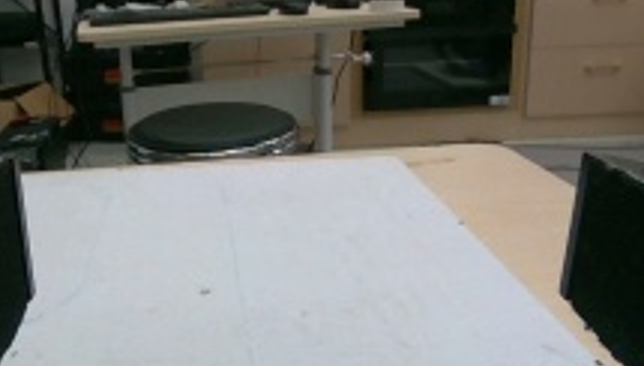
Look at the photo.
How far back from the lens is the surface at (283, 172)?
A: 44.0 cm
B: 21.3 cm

A

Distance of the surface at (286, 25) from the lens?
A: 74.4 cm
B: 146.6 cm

B

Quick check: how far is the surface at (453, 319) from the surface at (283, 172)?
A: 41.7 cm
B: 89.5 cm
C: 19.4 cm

C

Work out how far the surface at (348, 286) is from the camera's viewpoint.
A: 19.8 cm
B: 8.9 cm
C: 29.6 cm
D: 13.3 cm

C

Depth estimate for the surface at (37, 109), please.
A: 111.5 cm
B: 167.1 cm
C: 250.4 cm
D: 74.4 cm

C

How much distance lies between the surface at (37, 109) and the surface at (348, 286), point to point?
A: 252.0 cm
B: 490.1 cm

A

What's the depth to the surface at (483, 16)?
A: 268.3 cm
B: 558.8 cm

A

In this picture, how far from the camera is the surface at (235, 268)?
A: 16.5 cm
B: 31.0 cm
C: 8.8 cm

B

